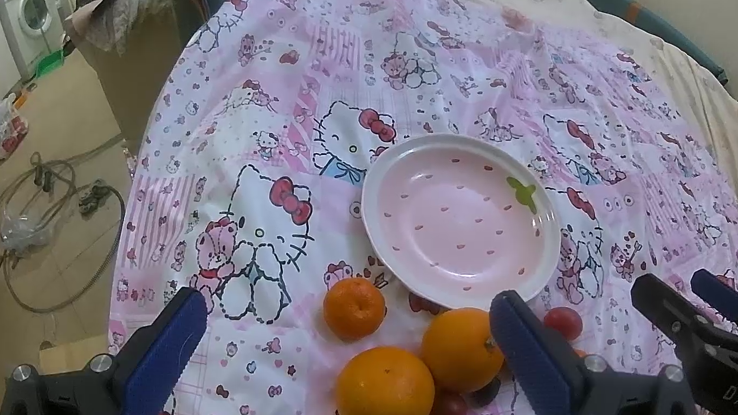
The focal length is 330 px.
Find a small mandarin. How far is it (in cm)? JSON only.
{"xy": [354, 309], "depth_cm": 21.9}
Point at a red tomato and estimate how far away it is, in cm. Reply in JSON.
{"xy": [562, 321], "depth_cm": 22.1}
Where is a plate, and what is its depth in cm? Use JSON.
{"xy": [383, 179], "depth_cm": 32.0}
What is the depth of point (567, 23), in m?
0.794
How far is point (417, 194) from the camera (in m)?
0.330
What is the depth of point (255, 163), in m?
0.297
